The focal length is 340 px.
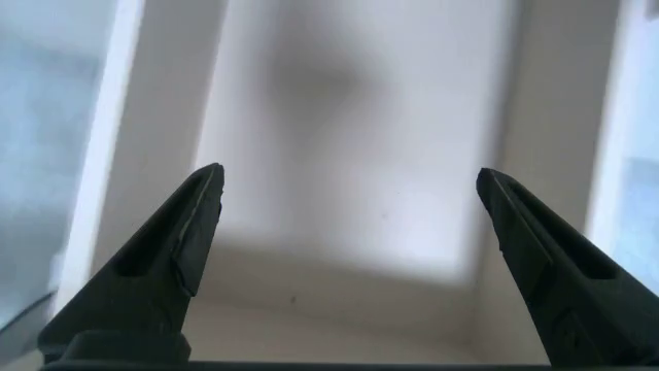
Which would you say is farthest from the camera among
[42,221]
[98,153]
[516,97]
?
[42,221]

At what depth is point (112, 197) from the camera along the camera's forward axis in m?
0.240

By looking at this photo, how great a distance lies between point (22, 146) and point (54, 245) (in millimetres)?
229

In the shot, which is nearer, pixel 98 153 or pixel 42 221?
pixel 98 153

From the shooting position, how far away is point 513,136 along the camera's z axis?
1.062ft

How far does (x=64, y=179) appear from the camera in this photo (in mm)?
733

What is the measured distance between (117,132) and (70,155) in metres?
0.649

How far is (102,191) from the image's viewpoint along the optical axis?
0.232m

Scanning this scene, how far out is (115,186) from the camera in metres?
0.241

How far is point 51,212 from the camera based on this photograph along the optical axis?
0.733 m

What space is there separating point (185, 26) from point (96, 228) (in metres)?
0.183

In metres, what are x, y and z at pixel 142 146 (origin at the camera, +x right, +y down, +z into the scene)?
(-0.148, -0.031, 0.266)

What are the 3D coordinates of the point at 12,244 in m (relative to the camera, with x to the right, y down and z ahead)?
(-0.699, 0.131, 0.735)

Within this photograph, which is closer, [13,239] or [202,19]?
[202,19]

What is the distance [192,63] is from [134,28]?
79 millimetres

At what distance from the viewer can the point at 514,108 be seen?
1.075ft

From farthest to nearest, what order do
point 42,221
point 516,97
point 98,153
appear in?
point 42,221
point 516,97
point 98,153

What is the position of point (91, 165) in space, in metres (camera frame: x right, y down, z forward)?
(-0.166, -0.014, 0.232)

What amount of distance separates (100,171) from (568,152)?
0.341 m

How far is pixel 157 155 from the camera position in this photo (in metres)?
0.287

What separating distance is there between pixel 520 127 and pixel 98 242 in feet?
1.190

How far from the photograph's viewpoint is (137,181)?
0.265m
